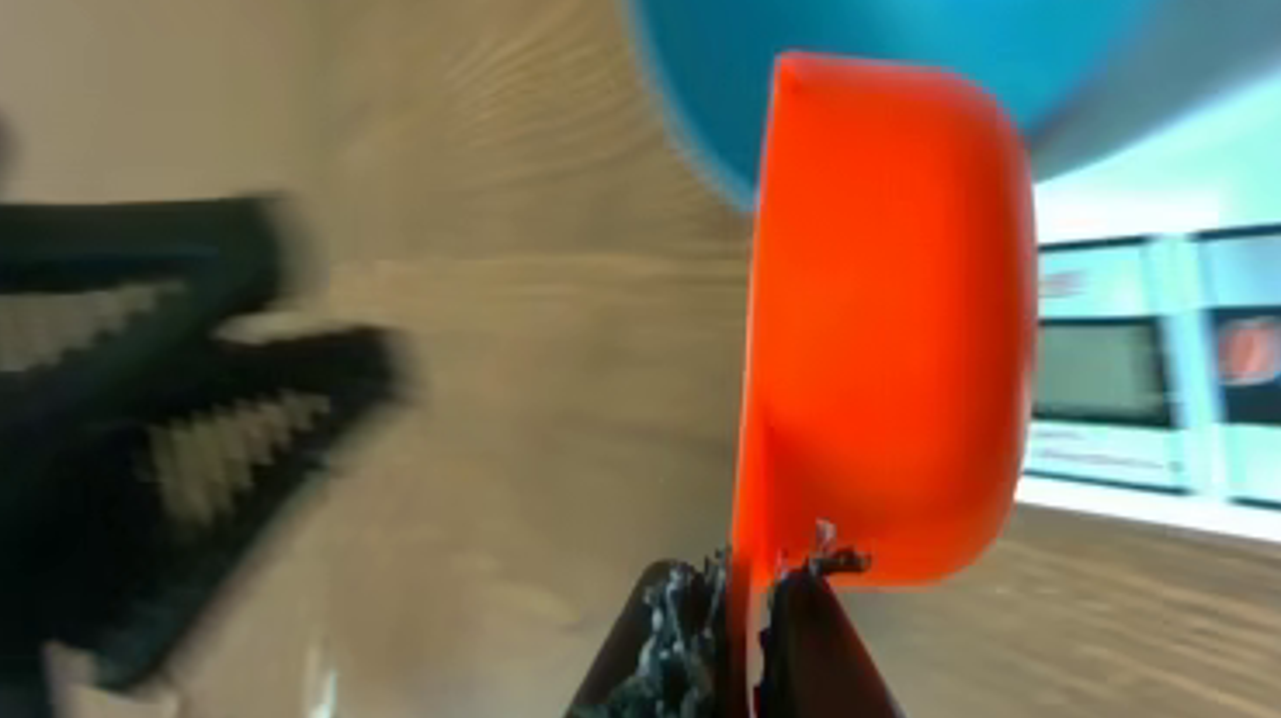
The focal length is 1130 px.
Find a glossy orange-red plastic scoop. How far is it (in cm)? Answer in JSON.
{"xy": [893, 251], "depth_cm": 10.6}
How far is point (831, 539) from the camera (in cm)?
10.4
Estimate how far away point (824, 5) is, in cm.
26.2
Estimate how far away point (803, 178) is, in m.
0.108
